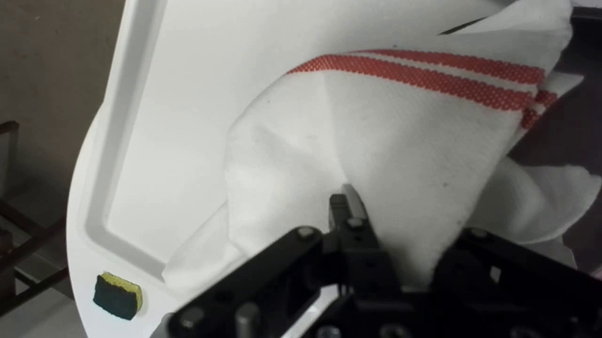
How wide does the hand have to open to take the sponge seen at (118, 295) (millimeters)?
73 millimeters.
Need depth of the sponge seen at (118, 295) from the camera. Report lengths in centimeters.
47 centimeters.
